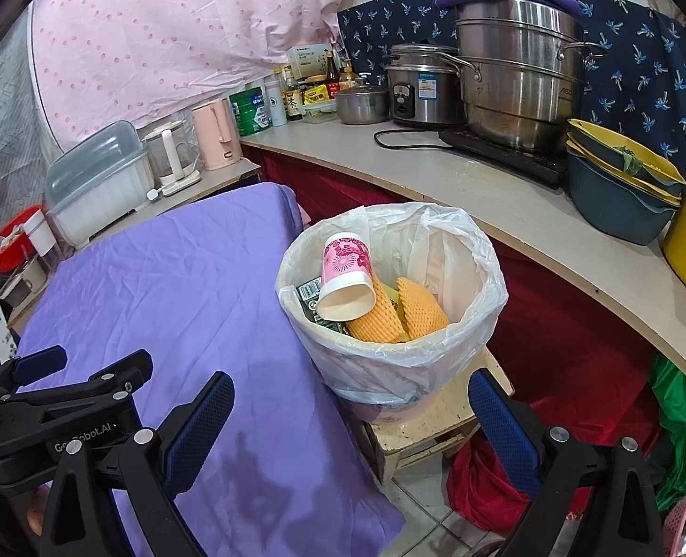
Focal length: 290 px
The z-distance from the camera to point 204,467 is 19cm.
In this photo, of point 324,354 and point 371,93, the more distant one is point 371,93.
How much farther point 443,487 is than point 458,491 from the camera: 10cm.
